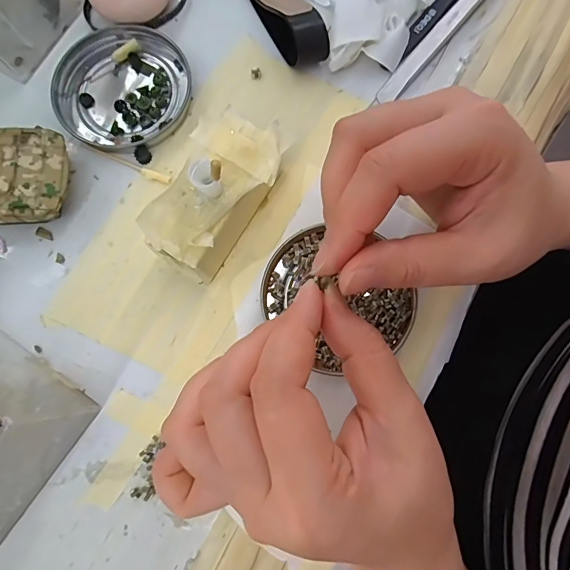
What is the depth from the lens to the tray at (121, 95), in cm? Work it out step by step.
Edge pixels: (50, 95), (191, 95)
True size across the view ~ 8.4 cm
Size in the image = 191 - 50 = 141 px
Focal length ~ 420 px
Depth = focal length * true size / size in the image = 420 * 8.4 / 141 = 25.0 cm
